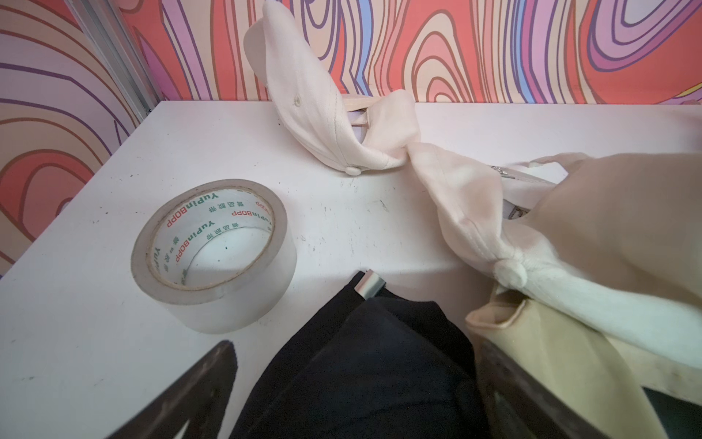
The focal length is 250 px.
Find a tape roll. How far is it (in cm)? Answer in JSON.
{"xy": [223, 206], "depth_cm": 19.9}
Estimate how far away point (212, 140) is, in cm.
30.8
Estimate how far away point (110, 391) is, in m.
0.15
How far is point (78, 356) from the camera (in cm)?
15.7
